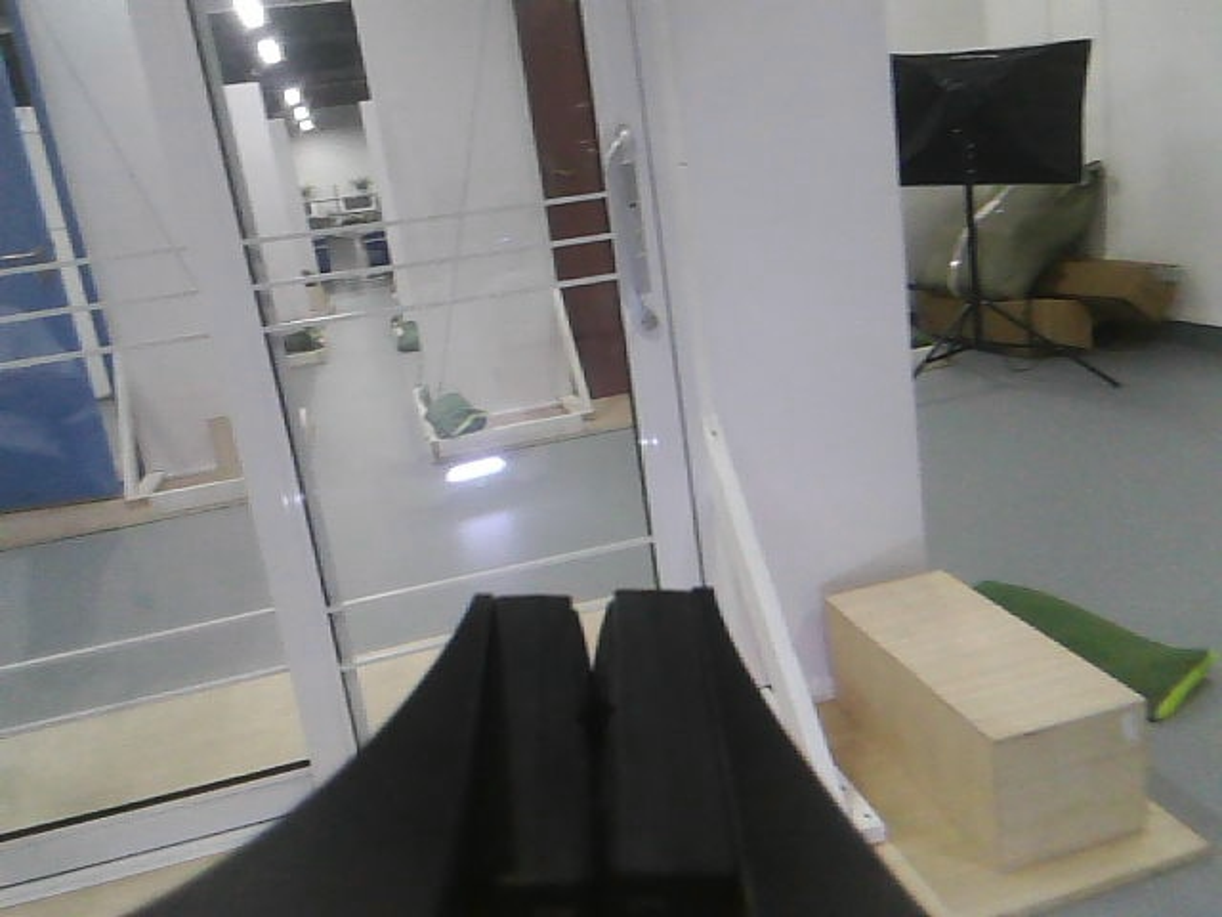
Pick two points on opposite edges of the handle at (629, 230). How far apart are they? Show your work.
Actual span ≈ 29.9 cm
Edges: (616, 135), (644, 332)
Apparent span = √((644 - 616)² + (332 - 135)²) = 199 px
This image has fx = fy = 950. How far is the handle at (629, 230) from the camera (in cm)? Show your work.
Depth = focal length × actual span / apparent span = 950 × 29.9 / 199 = 142.7 cm
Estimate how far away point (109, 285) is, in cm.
131.7
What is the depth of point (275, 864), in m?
0.07
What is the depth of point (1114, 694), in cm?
143.2
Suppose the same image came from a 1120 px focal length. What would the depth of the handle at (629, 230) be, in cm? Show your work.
Depth = focal length × actual span / apparent span = 1120 × 29.9 / 199 = 168.3 cm
